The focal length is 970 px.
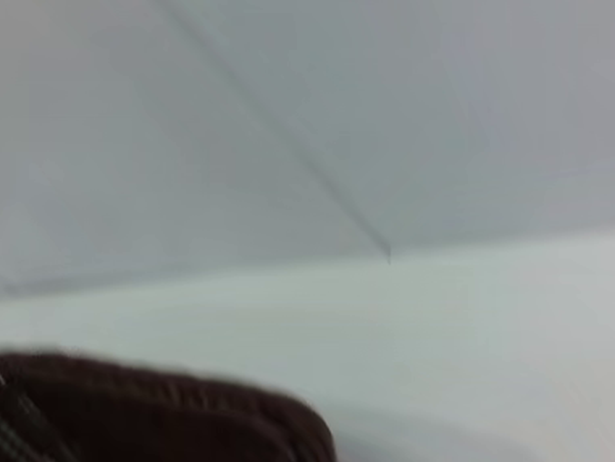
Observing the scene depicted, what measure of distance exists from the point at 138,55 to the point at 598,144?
0.205 metres

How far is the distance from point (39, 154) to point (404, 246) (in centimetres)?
22.4

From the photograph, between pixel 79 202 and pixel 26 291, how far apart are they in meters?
0.192

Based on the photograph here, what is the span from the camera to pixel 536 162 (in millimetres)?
403

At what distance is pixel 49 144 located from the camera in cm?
54.9

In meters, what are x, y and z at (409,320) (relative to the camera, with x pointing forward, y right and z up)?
(0.463, 0.048, -0.042)

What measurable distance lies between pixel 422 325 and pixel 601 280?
0.085 metres

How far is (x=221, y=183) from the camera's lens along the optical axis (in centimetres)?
50.9

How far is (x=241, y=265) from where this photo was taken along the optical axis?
575mm

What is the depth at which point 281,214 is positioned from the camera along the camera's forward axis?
0.512m

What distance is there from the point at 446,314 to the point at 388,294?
1.65 inches

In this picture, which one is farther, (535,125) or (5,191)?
(5,191)

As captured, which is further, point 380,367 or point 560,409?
point 380,367

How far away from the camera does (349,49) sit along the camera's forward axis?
39.1 cm

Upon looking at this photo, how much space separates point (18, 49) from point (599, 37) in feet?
0.927

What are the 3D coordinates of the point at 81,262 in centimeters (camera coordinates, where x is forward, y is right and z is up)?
(66.5, -15.6, -2.2)

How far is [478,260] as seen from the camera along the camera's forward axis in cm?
45.8

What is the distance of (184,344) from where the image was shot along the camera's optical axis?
1.884ft

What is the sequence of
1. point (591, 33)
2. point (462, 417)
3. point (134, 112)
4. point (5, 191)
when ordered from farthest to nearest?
point (5, 191)
point (134, 112)
point (462, 417)
point (591, 33)

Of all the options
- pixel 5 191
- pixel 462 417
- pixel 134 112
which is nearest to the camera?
pixel 462 417

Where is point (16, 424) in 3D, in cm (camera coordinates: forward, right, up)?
(49.5, -14.9, -9.9)

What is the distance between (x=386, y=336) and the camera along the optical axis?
0.466 m
